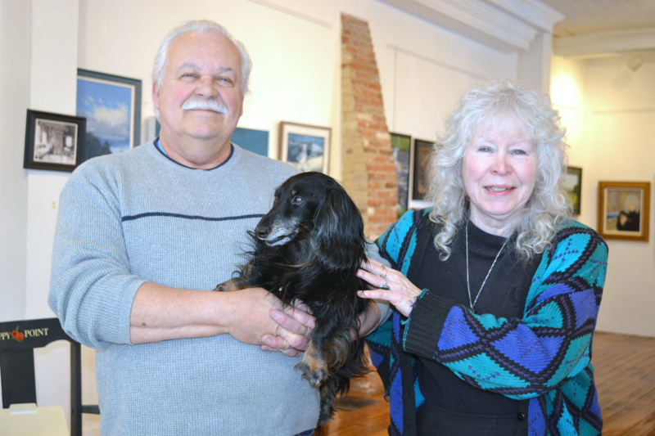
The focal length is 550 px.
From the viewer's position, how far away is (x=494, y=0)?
22.3 feet

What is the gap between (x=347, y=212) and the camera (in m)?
1.66

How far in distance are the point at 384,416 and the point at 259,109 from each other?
9.27ft

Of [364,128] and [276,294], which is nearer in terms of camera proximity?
[276,294]

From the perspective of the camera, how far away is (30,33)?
10.9ft

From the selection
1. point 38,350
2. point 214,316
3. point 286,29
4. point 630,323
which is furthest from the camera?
point 630,323

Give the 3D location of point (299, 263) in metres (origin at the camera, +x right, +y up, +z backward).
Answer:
(-0.09, -0.14, -1.70)

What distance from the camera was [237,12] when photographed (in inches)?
182

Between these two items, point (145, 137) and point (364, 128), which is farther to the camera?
point (364, 128)

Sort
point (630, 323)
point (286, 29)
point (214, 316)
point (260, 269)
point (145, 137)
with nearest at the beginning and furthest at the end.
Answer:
point (214, 316)
point (260, 269)
point (145, 137)
point (286, 29)
point (630, 323)

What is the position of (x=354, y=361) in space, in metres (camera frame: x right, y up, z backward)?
(0.10, -0.51, -1.92)

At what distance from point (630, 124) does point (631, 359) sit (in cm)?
416

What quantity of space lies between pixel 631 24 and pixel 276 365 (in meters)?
8.67

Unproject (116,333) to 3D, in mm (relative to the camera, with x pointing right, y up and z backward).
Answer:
(-501, -274, -1295)

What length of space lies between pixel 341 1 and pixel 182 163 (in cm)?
439

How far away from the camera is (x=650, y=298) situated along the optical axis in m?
8.88

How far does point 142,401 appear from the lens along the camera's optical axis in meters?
1.39

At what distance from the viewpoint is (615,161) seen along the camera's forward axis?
9.33 meters

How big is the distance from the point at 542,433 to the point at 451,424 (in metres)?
0.25

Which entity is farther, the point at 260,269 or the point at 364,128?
the point at 364,128

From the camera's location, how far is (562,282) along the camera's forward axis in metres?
1.48

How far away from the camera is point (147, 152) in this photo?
65.3 inches

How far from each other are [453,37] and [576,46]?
2829 millimetres
